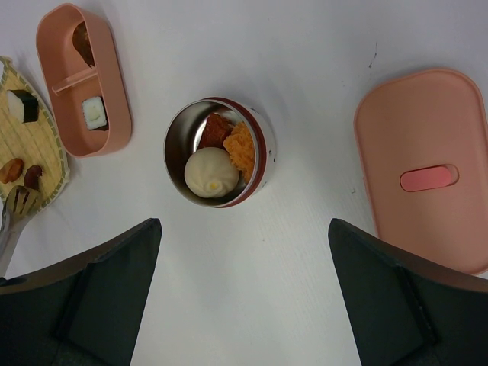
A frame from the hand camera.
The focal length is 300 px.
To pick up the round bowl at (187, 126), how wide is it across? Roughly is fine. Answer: 0.12 m
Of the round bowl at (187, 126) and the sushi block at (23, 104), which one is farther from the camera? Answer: the sushi block
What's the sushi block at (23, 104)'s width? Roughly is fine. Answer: 0.05 m
